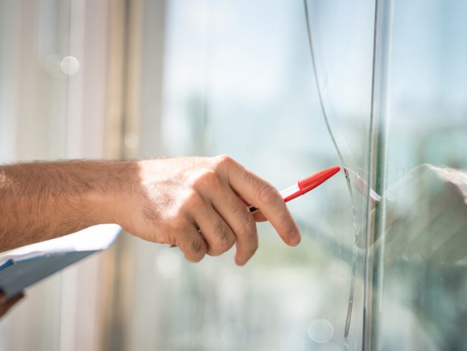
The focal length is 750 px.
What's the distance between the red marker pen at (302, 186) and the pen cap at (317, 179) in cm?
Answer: around 1.2 centimeters
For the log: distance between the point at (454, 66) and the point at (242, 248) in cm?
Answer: around 21.3 centimeters
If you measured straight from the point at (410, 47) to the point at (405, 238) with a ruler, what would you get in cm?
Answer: around 15.1 centimeters
